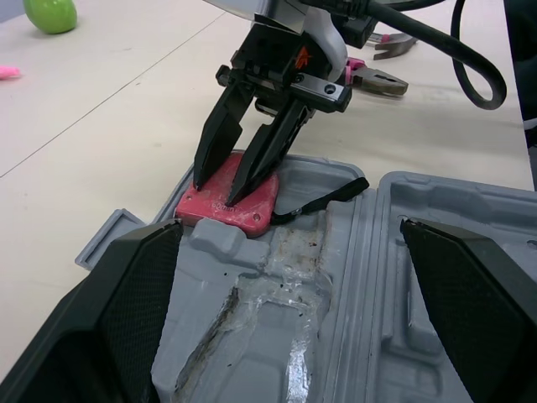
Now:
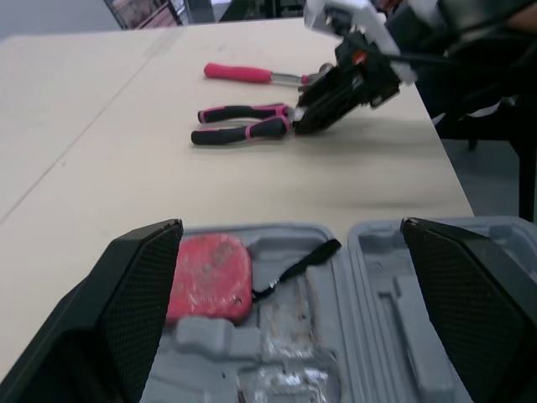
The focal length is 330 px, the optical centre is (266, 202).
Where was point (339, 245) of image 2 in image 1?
[367, 185]
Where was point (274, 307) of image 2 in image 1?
[289, 231]
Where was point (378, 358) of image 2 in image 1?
[376, 294]
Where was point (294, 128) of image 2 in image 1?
[358, 81]
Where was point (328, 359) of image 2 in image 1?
[325, 282]
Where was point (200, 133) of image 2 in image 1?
hidden
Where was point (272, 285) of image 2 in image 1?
[293, 213]
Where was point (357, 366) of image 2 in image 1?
[353, 296]
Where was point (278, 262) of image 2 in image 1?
[305, 193]
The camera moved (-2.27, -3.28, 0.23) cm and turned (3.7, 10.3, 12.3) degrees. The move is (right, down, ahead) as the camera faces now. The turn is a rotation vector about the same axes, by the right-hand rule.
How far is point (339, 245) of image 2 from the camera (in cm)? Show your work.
Same point in image 1: (367, 185)
Lens distortion: small
Corrected for the turn = (367, 185) rotated by (-3.7, -10.3, -12.3) degrees = (302, 192)
Parallax in y = 192 - 245 = -53 px
Pixels from centre = 192 - 202 = -10 px
Depth = (focal length * move down - pixels from centre * move ahead) / parallax = (330 * (-3.28) - (-10) * 0.23) / (-53) = (-1082.4 - (-2.3)) / (-53) = -1080.1 / (-53) = 20.4 cm
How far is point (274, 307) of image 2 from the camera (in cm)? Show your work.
Same point in image 1: (289, 231)
Lens distortion: small
Corrected for the turn = (289, 231) rotated by (-3.7, -10.3, -12.3) degrees = (238, 253)
Parallax in y = 253 - 307 = -54 px
Pixels from centre = 253 - 202 = 51 px
Depth = (focal length * move down - pixels from centre * move ahead) / parallax = (330 * (-3.28) - 51 * 0.23) / (-54) = (-1082.4 - 11.73) / (-54) = -1094.13 / (-54) = 20.3 cm
